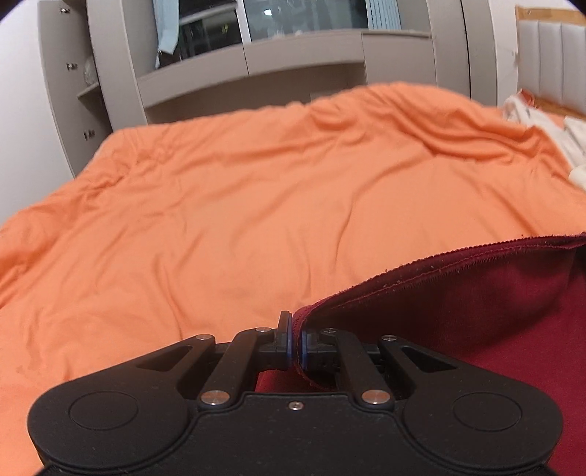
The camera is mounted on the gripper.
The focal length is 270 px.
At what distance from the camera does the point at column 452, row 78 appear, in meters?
It's about 1.307 m away.

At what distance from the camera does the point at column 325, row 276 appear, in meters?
It's about 0.317 m away.

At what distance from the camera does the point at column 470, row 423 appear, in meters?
It's about 0.044 m away.

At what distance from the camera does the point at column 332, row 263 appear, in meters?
It's about 0.333 m away.

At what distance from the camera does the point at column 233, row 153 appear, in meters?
It's about 0.699 m away.

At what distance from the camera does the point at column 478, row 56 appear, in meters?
It's about 1.172 m away.

